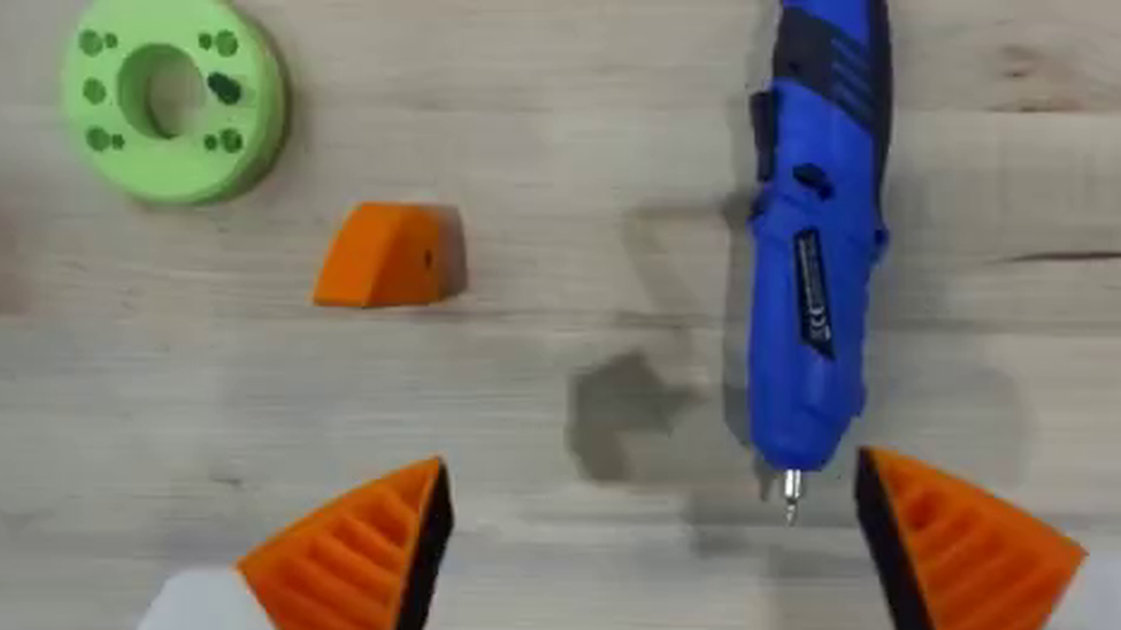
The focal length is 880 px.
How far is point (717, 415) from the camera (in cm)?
38.9
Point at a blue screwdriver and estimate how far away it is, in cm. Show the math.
Pixel: (825, 108)
Opposite edges: (756, 261), (878, 262)
Size in pixels = sqrt((878 - 756)**2 + (262 - 261)**2) = 122 px
True size ~ 4.9 cm
Distance from the camera = focal length * true size / size in pixels = 880 * 4.9 / 122 = 35.3 cm
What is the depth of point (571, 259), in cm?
38.1
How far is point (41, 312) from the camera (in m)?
0.40
